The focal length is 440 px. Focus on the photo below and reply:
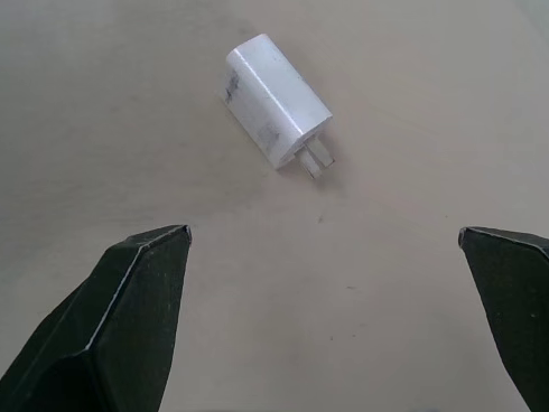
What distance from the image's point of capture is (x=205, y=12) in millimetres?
220

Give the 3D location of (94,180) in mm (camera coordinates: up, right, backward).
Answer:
(10, -73, -183)

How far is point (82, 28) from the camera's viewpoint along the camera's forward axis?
0.20m

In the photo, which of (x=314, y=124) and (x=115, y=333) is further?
(x=314, y=124)

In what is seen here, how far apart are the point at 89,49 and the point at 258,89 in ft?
0.27

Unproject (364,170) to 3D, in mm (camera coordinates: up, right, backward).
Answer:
(17, 43, -210)

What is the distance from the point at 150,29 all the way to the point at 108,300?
0.18 metres

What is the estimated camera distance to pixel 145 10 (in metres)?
0.21

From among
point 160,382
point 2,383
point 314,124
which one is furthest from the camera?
point 314,124

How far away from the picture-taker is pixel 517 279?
0.08m

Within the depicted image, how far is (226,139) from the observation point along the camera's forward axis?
20.3 centimetres

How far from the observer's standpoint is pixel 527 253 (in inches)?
2.93

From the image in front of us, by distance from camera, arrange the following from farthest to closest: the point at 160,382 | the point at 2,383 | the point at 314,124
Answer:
the point at 314,124 → the point at 160,382 → the point at 2,383

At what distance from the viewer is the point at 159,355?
0.266ft

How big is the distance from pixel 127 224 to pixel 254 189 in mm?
55

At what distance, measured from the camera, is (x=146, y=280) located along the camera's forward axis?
0.246 ft

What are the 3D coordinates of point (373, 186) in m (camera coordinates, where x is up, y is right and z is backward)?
(0.009, 0.047, -0.208)

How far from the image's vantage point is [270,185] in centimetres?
20.0

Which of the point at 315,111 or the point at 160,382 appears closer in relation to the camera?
the point at 160,382

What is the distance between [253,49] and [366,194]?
0.08 metres

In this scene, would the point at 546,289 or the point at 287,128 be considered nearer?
the point at 546,289

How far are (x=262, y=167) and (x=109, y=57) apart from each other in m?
0.09
